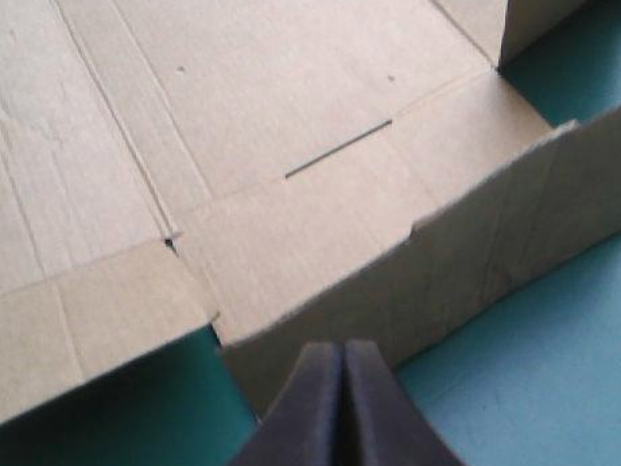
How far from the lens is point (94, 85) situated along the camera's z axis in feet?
1.167

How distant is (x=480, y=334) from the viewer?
0.872 ft

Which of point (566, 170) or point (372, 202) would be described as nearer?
point (566, 170)

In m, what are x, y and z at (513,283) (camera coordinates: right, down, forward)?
(0.080, 0.020, 0.260)

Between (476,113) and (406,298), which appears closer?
(406,298)

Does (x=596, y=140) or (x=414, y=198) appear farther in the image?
(x=414, y=198)

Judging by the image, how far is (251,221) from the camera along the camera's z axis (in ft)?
0.996

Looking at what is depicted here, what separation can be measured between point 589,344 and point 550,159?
98 mm

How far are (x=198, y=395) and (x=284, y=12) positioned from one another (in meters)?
0.207

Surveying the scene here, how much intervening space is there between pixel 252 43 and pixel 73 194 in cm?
12.0

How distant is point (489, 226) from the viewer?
20.8cm

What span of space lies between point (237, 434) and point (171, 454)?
1.02 inches

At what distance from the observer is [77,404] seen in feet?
0.907

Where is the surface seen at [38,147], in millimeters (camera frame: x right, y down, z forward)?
(-135, -43, 339)

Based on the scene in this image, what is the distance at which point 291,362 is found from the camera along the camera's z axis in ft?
0.674

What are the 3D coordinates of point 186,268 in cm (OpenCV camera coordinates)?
(-5.3, 1.5, 28.8)

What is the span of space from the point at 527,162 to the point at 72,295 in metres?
0.185

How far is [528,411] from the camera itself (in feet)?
0.816

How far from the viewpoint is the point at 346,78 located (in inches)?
13.17

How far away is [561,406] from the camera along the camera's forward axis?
24.8 cm

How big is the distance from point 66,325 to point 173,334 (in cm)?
4.8
